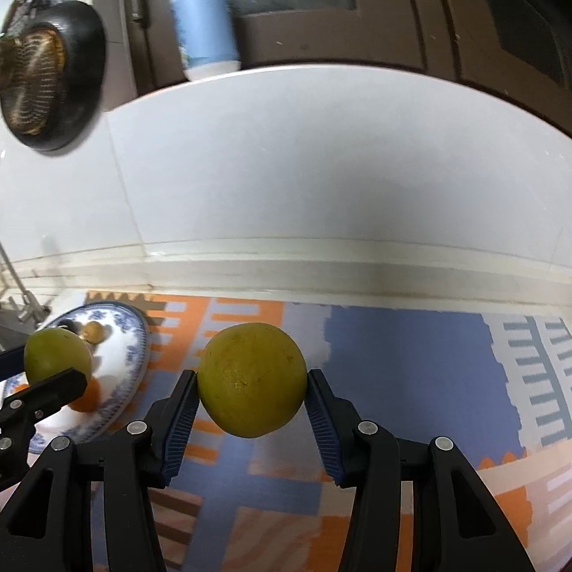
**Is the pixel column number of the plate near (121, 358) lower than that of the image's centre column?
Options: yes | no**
yes

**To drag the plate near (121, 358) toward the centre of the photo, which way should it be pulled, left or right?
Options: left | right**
right

